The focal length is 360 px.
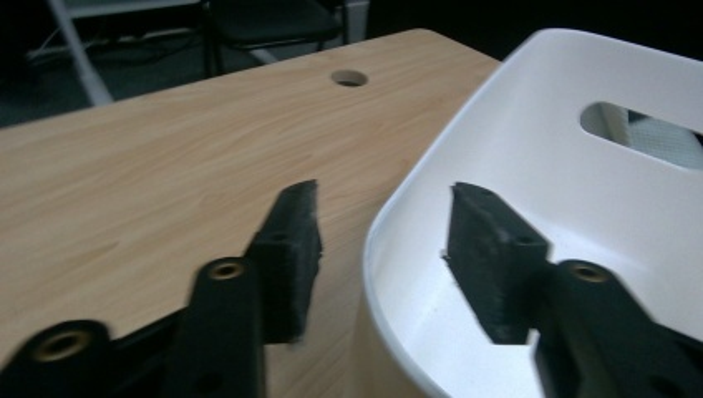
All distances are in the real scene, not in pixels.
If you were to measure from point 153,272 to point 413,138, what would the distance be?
10.85 inches

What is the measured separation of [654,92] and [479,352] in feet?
0.639

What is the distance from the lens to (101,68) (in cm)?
163.1

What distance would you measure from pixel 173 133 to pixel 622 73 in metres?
0.374

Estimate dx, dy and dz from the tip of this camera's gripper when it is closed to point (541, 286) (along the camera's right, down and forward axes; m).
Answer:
(0.029, 0.010, -0.041)

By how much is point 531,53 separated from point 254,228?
23.1 centimetres

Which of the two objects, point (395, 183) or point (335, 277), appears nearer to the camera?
point (335, 277)

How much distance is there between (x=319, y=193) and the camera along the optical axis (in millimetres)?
316

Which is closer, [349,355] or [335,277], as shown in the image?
[349,355]

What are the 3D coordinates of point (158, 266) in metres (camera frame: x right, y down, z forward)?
(-0.134, 0.046, 0.248)

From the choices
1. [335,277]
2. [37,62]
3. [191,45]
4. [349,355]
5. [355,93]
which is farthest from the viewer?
[191,45]

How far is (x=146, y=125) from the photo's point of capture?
14.31 inches

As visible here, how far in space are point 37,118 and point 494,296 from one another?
5.870 feet

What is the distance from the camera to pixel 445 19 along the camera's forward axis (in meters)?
1.214

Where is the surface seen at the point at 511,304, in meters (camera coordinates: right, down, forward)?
(0.034, 0.022, 0.076)

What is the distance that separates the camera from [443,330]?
9.03 inches

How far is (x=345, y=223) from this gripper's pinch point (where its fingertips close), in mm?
180

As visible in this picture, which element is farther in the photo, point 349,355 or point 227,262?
point 349,355

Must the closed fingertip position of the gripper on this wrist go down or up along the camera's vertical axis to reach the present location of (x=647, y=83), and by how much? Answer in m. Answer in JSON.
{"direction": "up", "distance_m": 0.080}

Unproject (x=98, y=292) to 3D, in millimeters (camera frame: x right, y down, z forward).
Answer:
(-163, 60, 230)

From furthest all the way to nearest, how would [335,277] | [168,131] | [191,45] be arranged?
[191,45] → [168,131] → [335,277]

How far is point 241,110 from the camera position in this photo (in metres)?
0.400

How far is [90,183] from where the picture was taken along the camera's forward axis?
29.9cm

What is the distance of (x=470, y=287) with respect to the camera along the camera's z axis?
92 mm

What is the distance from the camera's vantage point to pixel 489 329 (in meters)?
0.081

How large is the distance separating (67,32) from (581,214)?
1.859m

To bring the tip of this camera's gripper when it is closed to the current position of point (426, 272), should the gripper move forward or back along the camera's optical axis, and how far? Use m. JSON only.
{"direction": "forward", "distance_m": 0.129}
